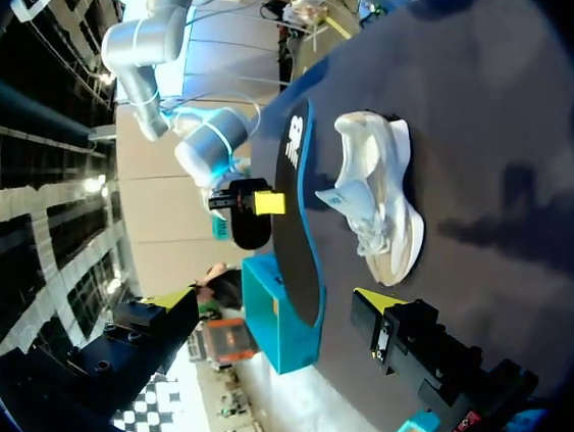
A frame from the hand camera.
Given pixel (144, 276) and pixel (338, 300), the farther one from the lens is pixel (144, 276).
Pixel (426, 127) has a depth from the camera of 271 mm.
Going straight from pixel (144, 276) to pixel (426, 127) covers 2857 mm.
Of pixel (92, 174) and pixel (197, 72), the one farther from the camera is pixel (92, 174).
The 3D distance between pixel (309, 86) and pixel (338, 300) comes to 603 mm.
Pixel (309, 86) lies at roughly 555 mm from the camera.
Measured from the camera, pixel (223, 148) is 428 mm away.
